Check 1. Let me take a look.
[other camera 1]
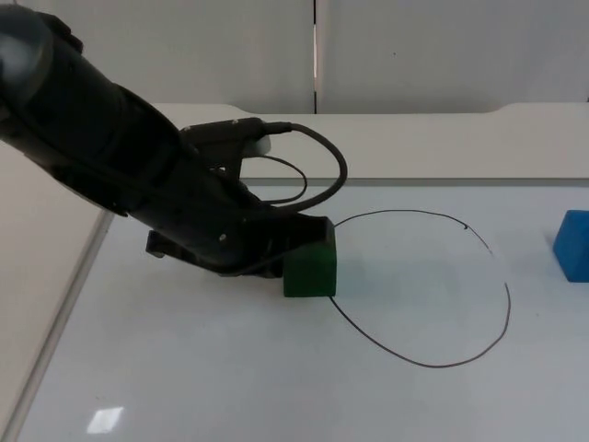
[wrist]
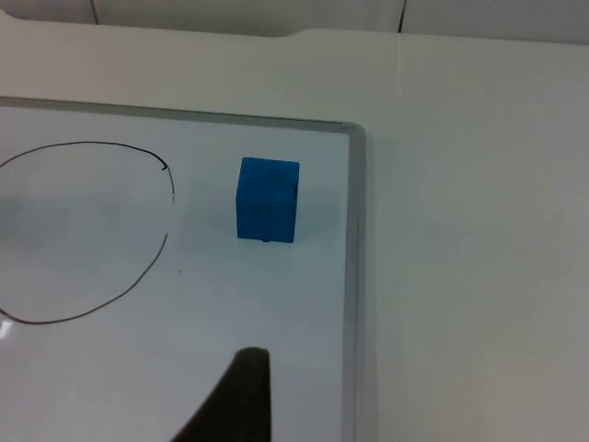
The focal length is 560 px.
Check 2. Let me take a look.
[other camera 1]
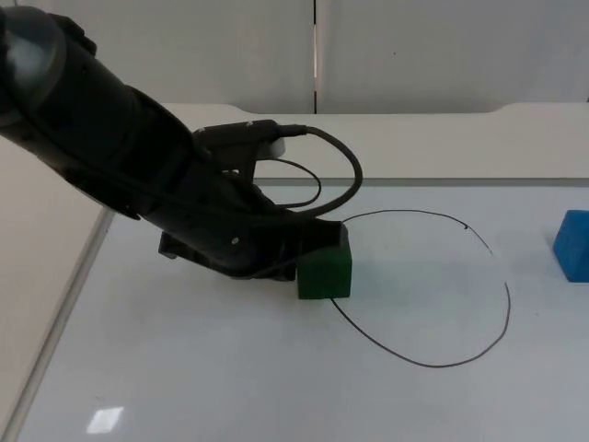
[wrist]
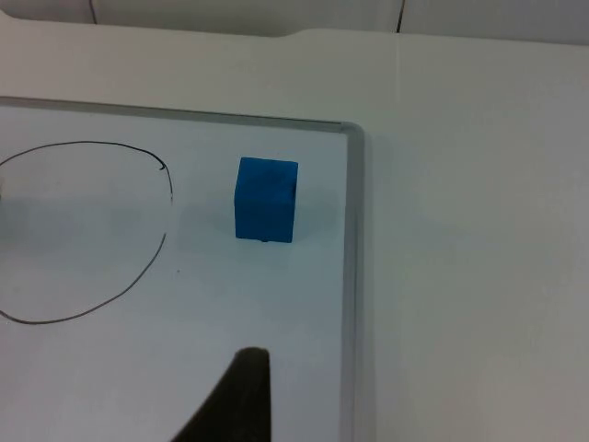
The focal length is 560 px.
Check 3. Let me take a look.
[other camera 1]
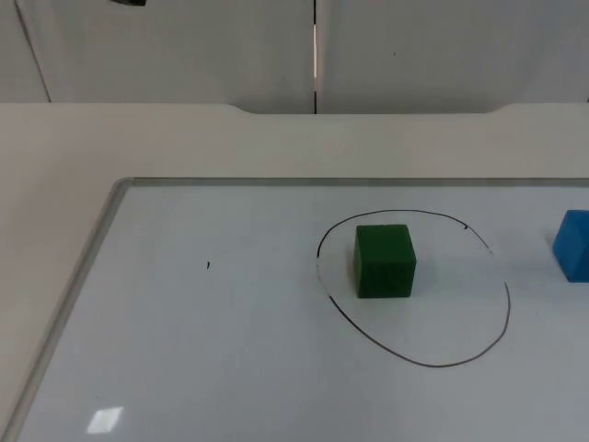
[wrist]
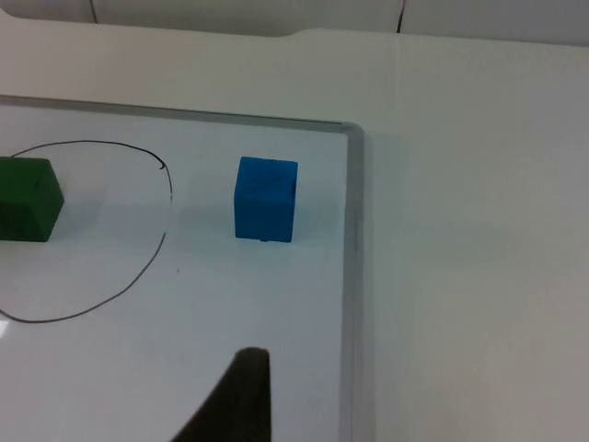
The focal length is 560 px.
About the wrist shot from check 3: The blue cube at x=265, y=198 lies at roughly 0.442 m from the camera.
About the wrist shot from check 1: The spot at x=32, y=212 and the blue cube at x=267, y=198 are 0.213 m apart.
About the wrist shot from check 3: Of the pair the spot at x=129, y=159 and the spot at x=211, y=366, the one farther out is the spot at x=129, y=159.
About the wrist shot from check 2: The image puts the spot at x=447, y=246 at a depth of 0.486 m.
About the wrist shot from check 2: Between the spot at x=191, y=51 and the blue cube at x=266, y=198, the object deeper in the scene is the spot at x=191, y=51.
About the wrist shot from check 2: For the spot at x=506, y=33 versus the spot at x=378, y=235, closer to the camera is the spot at x=378, y=235.
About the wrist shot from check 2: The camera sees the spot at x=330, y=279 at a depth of 0.456 m.
